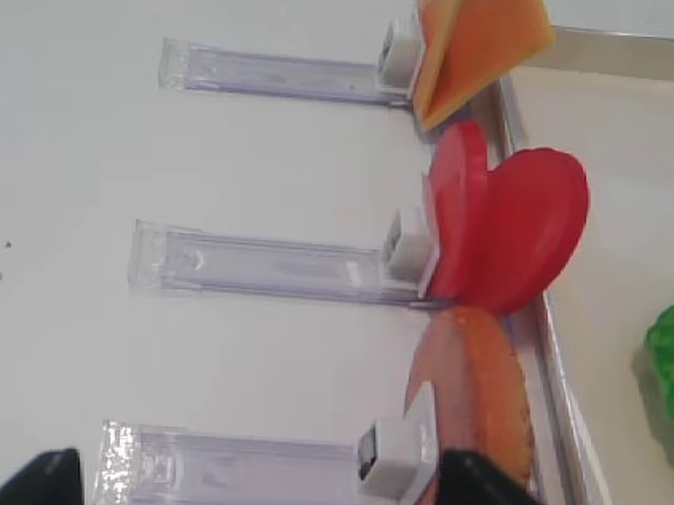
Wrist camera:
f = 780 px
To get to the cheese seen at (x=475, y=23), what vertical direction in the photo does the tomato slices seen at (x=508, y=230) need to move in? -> up
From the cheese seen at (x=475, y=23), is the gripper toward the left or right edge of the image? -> left
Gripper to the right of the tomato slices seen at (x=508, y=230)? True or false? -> false
